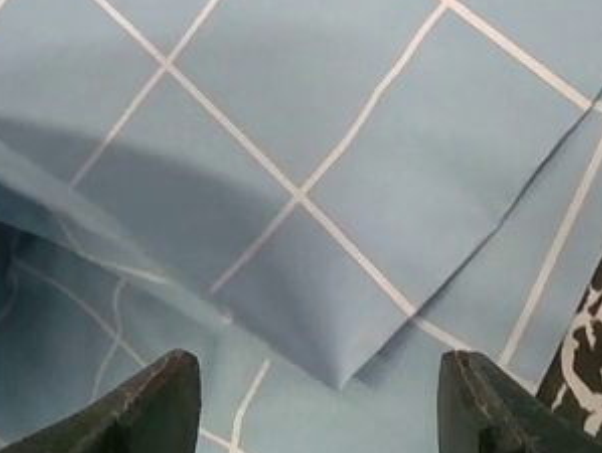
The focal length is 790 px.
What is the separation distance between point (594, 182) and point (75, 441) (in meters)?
0.169

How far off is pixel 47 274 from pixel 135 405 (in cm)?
25.5

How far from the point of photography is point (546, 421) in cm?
10.0

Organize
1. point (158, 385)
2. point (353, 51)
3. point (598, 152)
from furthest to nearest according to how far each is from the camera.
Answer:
1. point (353, 51)
2. point (598, 152)
3. point (158, 385)

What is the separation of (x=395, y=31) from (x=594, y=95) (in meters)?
0.071

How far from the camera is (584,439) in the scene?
9.4cm

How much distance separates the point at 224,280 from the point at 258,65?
79 mm

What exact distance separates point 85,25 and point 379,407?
7.89 inches

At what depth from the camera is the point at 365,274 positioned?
0.258 meters

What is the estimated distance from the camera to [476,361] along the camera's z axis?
0.131 meters

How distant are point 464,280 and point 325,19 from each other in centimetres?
10.5

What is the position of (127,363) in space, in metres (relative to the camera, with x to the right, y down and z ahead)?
(-0.070, 0.056, 0.326)

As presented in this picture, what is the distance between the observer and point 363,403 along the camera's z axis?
25.8 centimetres

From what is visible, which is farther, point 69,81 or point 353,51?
point 69,81

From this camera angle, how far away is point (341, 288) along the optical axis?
26.3 cm

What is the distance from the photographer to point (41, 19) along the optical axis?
0.346 m

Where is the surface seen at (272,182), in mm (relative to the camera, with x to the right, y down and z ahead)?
(-9, -15, 281)

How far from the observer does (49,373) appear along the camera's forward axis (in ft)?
1.147

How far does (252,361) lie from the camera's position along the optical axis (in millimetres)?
286

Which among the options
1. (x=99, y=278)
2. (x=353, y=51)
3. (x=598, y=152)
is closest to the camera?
(x=598, y=152)

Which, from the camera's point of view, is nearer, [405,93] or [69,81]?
[405,93]

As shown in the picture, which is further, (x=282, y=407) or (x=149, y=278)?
(x=149, y=278)

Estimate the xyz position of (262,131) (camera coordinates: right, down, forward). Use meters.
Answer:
(-0.013, -0.033, 0.286)
